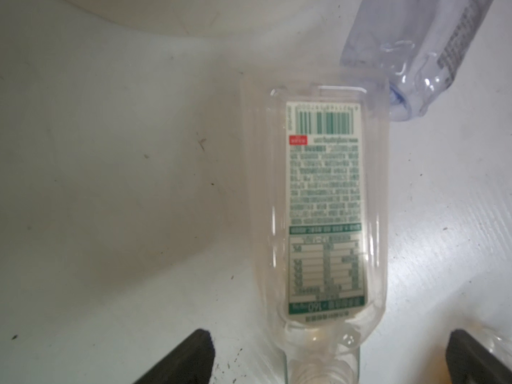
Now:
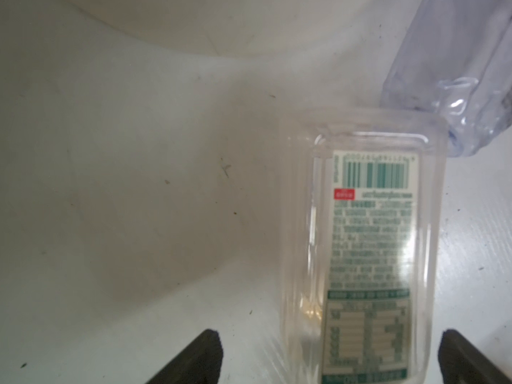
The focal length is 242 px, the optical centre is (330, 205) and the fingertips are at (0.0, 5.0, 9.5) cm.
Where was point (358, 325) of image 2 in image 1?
[317, 257]
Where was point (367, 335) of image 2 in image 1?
[326, 265]
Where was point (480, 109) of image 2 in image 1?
[419, 69]
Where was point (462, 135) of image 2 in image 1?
[407, 95]
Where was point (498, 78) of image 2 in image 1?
[432, 42]
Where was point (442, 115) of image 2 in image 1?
[385, 74]
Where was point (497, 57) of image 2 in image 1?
[430, 23]
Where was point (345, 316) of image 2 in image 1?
[305, 248]
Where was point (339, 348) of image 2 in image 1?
[303, 278]
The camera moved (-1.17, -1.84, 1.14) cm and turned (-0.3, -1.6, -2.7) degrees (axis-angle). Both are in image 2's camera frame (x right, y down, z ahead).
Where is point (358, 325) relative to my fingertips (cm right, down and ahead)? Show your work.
Same point in image 1: (317, 257)
Lens distortion: small
Without the rotation = (317, 257) rotated by (0.3, 1.6, 2.7) degrees = (321, 255)
Parallax in y = 255 − 325 = -70 px
Pixels from centre = 255 − 205 = 50 px
Depth = (focal length × move down − pixels from centre × move ahead) / parallax = (242 × (-1.84) − 50 × 1.14) / (-70) = (-445.28 − 57) / (-70) = -502.28 / (-70) = 7.2 cm
Right of the camera ≈ 0.8 cm
Down from the camera ≈ 3.3 cm
From the fingertips = (right, down, depth) − fingertips = (0.8, 3.3, 7.2) − (0.0, 5.0, 9.5) = (0.8, -1.7, -2.3) cm
Is that point where the fingertips would close? no
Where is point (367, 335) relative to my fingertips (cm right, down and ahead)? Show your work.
Same point in image 1: (326, 265)
Lens distortion: small
Without the rotation = (326, 265) rotated by (0.3, 1.6, 2.7) degrees = (330, 264)
Parallax in y = 264 − 335 = -71 px
Pixels from centre = 264 − 205 = 59 px
Depth = (focal length × move down − pixels from centre × move ahead) / parallax = (242 × (-1.84) − 59 × 1.14) / (-71) = (-445.28 − 67.26) / (-71) = -512.54 / (-71) = 7.2 cm
Right of the camera ≈ 1.1 cm
Down from the camera ≈ 3.6 cm
From the fingertips = (right, down, depth) − fingertips = (1.1, 3.6, 7.2) − (0.0, 5.0, 9.5) = (1.1, -1.4, -2.3) cm
Is that point where the fingertips would close? no
